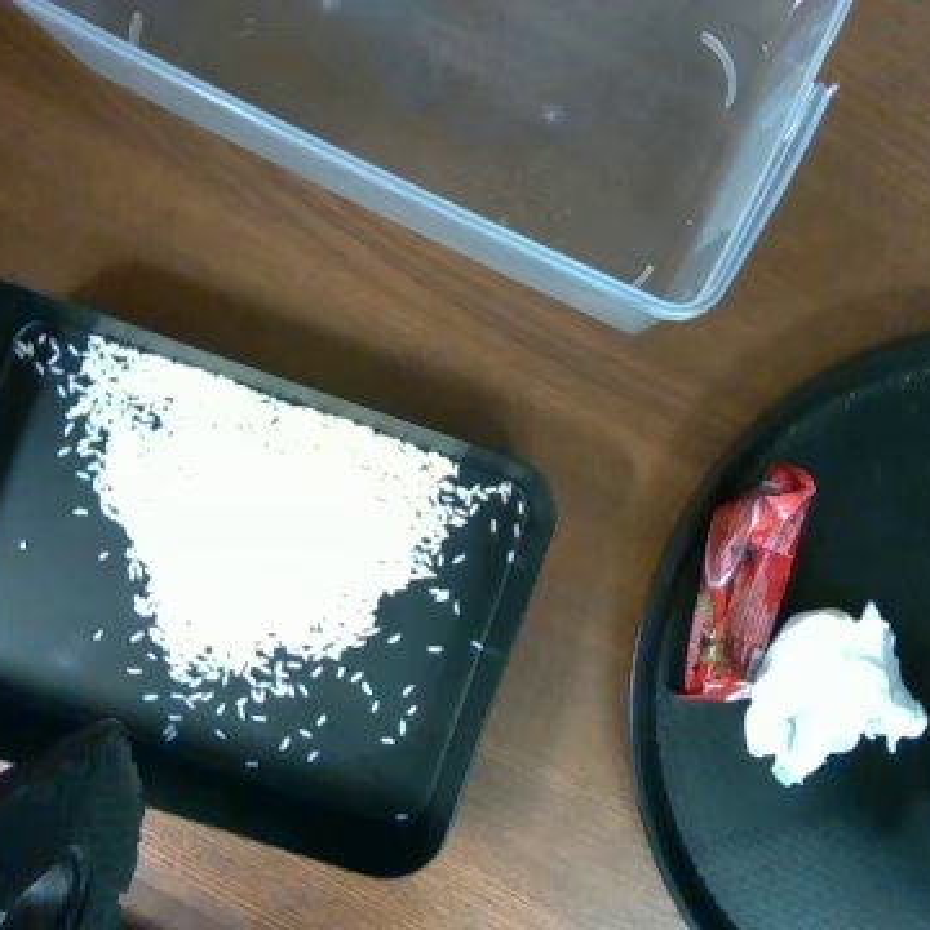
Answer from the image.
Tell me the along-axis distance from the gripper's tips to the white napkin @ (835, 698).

219 millimetres

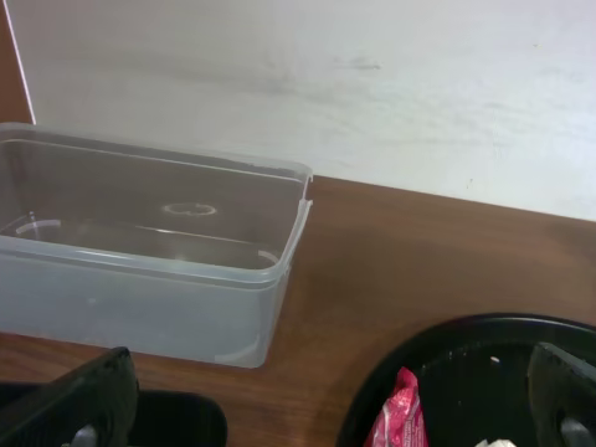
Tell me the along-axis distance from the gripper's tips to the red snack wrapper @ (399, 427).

86 millimetres

